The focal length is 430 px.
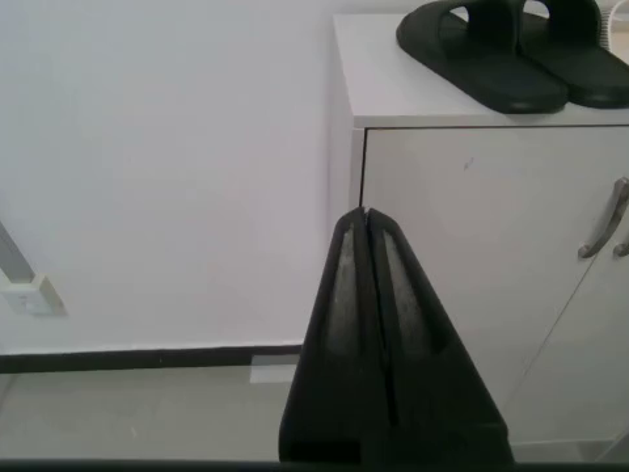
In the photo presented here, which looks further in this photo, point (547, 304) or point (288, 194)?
point (288, 194)

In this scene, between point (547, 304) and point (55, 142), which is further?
point (55, 142)

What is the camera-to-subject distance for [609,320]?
0.541 meters

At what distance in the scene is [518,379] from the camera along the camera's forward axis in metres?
0.635

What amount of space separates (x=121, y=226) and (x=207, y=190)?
0.182 meters

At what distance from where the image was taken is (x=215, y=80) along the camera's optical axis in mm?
623

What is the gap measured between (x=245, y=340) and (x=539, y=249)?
28.92 inches

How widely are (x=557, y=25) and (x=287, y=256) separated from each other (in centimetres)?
57.1

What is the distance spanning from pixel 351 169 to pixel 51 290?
2.554 ft

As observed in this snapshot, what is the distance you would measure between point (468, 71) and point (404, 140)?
3.66 inches

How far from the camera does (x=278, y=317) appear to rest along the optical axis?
3.164 feet

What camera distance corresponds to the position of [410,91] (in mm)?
368

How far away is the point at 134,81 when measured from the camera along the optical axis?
2.028 ft

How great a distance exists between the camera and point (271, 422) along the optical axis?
938mm

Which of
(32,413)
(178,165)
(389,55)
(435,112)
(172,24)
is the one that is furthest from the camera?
(32,413)

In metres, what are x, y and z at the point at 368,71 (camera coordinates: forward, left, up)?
(0.401, -0.051, 0.155)

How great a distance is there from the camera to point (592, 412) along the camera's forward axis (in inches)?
28.54

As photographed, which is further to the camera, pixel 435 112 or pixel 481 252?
pixel 481 252

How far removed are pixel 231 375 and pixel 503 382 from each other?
2.145 feet

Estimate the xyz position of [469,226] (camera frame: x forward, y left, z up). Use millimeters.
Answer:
(416, -154, 10)

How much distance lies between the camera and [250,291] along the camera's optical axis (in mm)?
900

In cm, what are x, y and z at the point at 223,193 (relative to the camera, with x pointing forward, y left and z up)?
(73.9, 15.7, 7.3)

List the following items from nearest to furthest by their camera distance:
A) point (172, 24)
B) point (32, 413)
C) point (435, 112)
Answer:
point (435, 112) < point (172, 24) < point (32, 413)
